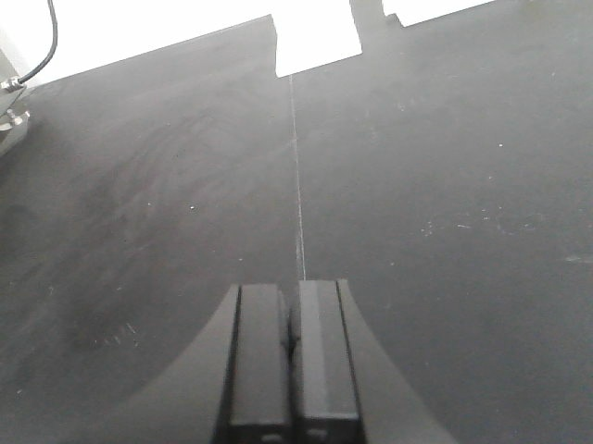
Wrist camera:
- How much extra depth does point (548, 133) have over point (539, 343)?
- 11.2cm
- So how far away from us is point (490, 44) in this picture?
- 44.8cm
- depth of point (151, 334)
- 30.4cm
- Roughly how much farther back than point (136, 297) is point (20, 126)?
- 34.8cm
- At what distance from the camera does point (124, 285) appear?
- 35.0cm
